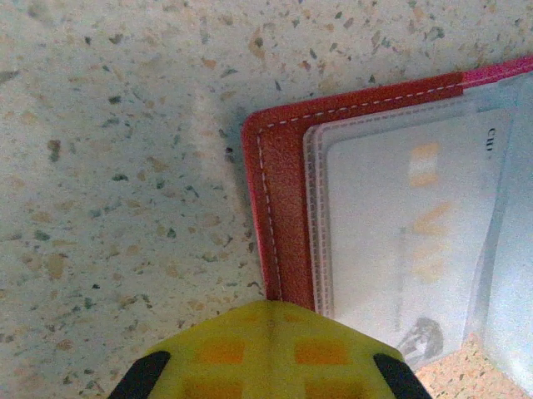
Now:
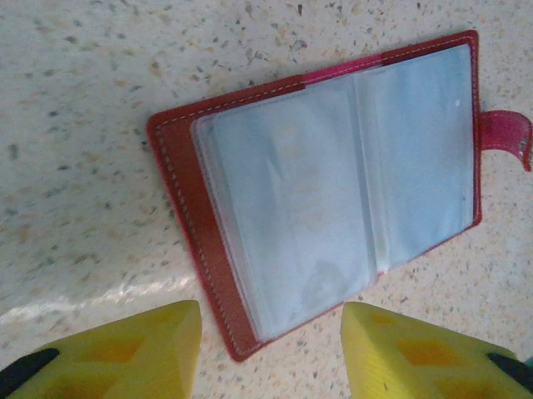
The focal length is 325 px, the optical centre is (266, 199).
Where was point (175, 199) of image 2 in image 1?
[262, 228]
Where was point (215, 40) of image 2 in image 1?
[338, 15]
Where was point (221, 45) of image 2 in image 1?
[345, 23]
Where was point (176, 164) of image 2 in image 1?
[272, 183]
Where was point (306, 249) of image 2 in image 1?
[409, 301]
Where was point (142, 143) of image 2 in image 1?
[227, 149]
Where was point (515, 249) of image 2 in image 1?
out of view
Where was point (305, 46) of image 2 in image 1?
[442, 36]
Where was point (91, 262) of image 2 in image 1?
[141, 307]
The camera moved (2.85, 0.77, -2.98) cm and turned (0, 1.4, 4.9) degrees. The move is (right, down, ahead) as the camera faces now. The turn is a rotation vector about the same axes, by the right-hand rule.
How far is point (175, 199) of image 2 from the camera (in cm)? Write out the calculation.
Same point in image 1: (262, 228)
Lens distortion: small
Without the rotation = (262, 228) rotated by (0, -1.4, -4.9) degrees = (257, 229)
Parallax in x = 257 − 175 = 82 px
Pixels from centre = 257 − 266 = -9 px
Depth = (focal length × move right − pixels from centre × move ahead) / parallax = (325 × 2.85 − (-9) × (-2.98)) / 82 = (926.25 − 26.82) / 82 = 899.43 / 82 = 11.0 cm
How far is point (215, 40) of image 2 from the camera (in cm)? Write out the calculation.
Same point in image 1: (338, 15)
Lens distortion: small
Without the rotation = (338, 15) rotated by (0, -1.4, -4.9) degrees = (314, 11)
Parallax in x = 314 − 215 = 99 px
Pixels from centre = 314 − 266 = 48 px
Depth = (focal length × move right − pixels from centre × move ahead) / parallax = (325 × 2.85 − 48 × (-2.98)) / 99 = (926.25 − (-143.04)) / 99 = 1069.29 / 99 = 10.8 cm
